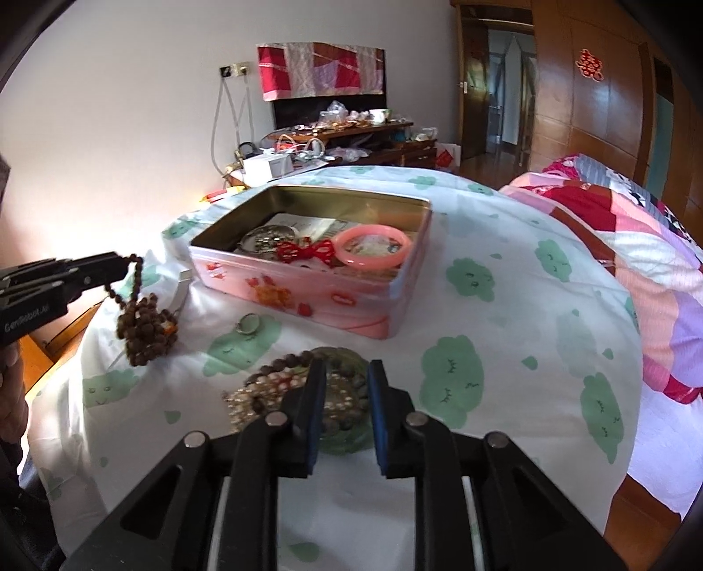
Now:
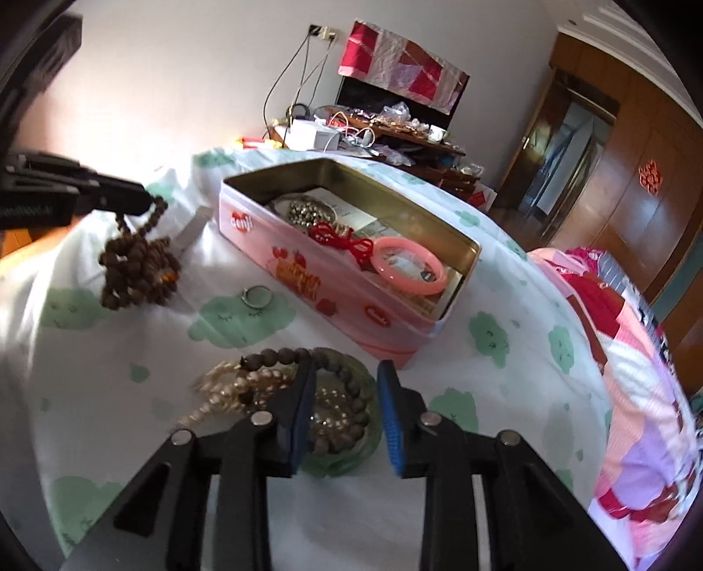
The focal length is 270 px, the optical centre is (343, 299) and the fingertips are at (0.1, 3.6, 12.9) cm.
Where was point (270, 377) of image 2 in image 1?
[276, 378]
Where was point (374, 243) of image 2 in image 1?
[335, 241]
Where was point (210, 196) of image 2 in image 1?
[187, 260]
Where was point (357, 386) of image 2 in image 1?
[351, 368]
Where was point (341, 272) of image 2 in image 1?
[308, 277]
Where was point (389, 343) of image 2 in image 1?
[365, 318]
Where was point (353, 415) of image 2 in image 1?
[355, 391]
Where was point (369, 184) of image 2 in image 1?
[317, 192]
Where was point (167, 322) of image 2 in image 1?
[184, 371]
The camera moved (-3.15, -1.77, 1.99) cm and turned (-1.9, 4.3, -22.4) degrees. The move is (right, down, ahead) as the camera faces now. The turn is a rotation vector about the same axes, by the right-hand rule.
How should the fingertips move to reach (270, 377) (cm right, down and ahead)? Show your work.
Same point in image 1: (276, 378)
Lens distortion: too large to triangulate
Estimated depth ≈ 11.9 cm
Right of the camera ≈ -3.4 cm
Down from the camera ≈ 3.6 cm
Offset = (right, down, depth) − fingertips = (-3.4, 3.6, 11.9) − (0.1, 3.6, 12.9) = (-3.5, 0.0, -1.0) cm
Between the fingers? maybe
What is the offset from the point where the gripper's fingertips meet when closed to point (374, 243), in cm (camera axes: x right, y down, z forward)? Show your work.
Same point in image 1: (335, 241)
Lens distortion: small
With the camera's turn undone = (335, 241) rotated by (1.9, -4.3, 22.4) degrees = (340, 229)
Shift in x = 340 − 374 = -34 px
Pixels from centre = 340 − 343 = -3 px
Depth = (focal length × move right − pixels from centre × move ahead) ÷ shift = (270 × (-3.15) − (-3) × 1.99) ÷ (-34) = (-850.5 − (-5.97)) ÷ (-34) = -844.53 ÷ (-34) = 24.8 cm
Right of the camera = (x − centre x) × depth ÷ focal length = (374 − 343) × 24.8 ÷ 270 = 2.8 cm
Down from the camera = (y − centre y) × depth ÷ focal length = (243 − 299) × 24.8 ÷ 270 = -5.1 cm
Offset = (right, down, depth) − fingertips = (2.8, -5.1, 24.8) − (0.1, 3.6, 12.9) = (2.7, -8.7, 11.9) cm
Between the fingers? no
